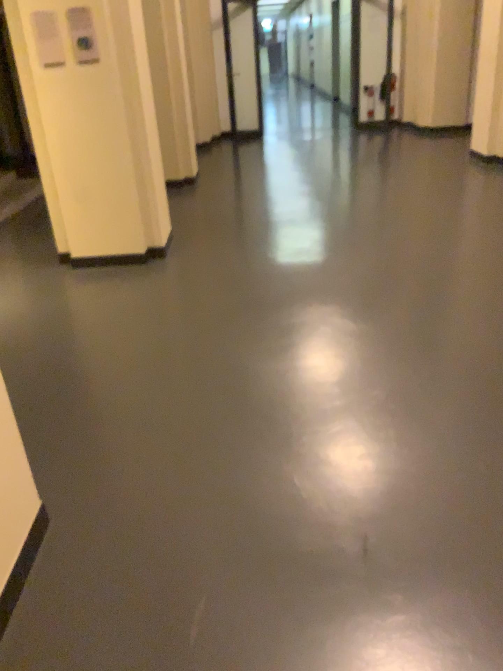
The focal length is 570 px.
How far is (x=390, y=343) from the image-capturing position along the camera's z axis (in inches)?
115

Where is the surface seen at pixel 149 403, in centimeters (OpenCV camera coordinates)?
(-46, 34, 256)

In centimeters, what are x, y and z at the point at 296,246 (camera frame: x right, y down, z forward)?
(36, -65, 446)

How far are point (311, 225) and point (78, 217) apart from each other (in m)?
1.93

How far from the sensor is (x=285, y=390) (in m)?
2.58

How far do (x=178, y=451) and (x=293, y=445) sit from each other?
0.46 metres

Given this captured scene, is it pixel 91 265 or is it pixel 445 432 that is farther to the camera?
pixel 91 265

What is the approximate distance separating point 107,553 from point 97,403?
910 millimetres

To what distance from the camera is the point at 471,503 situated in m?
1.88

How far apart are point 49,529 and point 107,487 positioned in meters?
0.24

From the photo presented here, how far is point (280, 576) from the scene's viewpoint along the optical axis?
166 cm

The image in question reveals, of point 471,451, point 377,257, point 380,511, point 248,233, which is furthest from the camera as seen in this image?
point 248,233

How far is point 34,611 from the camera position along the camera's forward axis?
1.62 metres

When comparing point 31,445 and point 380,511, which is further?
point 31,445

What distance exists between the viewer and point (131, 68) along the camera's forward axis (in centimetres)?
384

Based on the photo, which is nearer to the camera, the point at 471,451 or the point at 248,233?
the point at 471,451

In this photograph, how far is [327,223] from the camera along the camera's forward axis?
4.90m

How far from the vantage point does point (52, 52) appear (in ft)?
11.9

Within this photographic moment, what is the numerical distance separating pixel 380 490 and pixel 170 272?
2589 mm

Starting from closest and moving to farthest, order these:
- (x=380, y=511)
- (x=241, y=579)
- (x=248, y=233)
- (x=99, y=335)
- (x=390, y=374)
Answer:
(x=241, y=579)
(x=380, y=511)
(x=390, y=374)
(x=99, y=335)
(x=248, y=233)

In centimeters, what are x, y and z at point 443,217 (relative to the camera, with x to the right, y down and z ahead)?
(163, -94, 479)

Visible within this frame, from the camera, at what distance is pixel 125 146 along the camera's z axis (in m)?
3.98

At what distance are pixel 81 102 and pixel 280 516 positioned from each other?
311 centimetres
